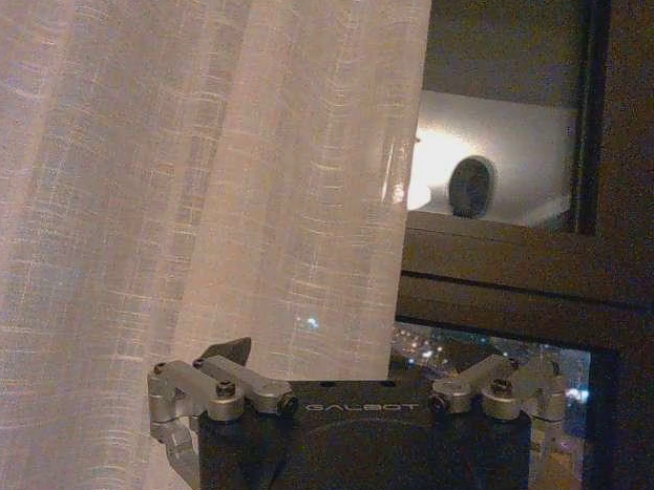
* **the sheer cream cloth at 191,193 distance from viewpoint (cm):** 35.1
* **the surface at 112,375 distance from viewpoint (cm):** 33.9
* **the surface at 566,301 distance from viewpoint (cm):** 47.6
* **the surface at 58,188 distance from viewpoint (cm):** 31.9
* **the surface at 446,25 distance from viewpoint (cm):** 56.7
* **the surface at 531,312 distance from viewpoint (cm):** 47.7
